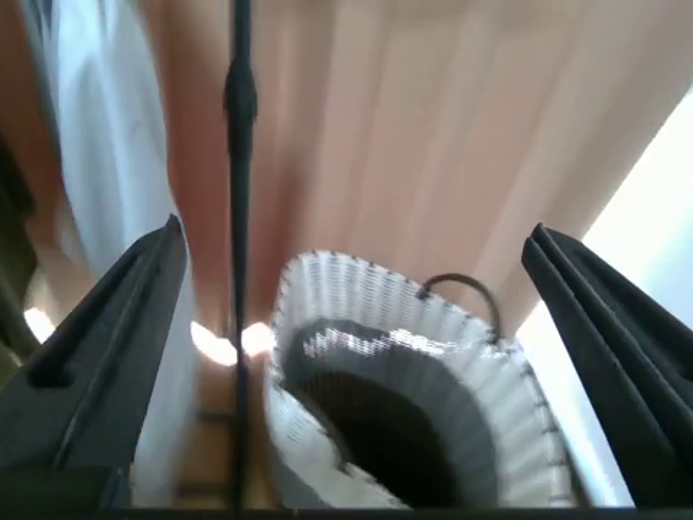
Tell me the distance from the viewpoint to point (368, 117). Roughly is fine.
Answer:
about 78 cm
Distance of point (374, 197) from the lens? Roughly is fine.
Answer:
about 92 cm
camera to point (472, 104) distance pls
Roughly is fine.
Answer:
about 81 cm
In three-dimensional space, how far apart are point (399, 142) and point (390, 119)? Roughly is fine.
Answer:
about 5 cm
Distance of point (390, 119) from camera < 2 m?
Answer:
yes
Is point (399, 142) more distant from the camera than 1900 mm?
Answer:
no
